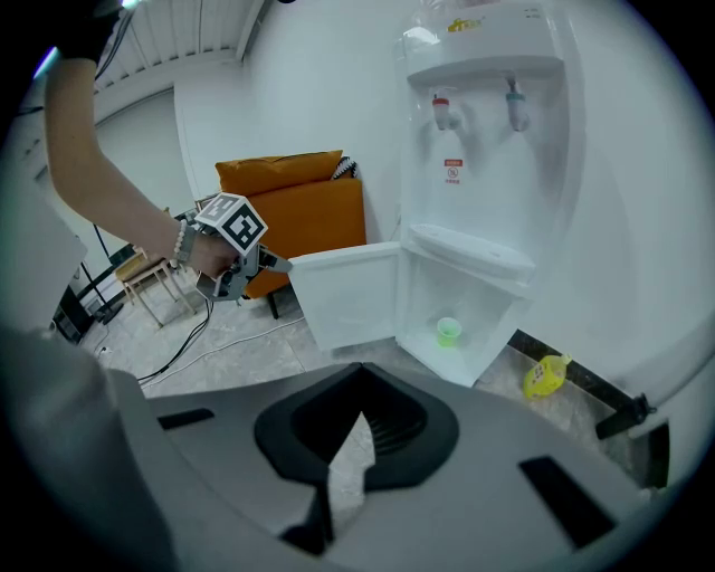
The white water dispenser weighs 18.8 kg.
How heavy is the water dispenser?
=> 18.8 kg
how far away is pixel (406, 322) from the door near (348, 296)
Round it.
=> 22cm
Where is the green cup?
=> Inside the dispenser's lower cabinet
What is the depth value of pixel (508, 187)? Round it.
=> 19cm
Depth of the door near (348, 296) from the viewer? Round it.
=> 42cm
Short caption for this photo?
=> Opening a water dispenser's cabinet
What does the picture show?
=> A person's arm with a marker-covered gripper reaches toward the open door of a white water dispenser, with an orange seat behind it.
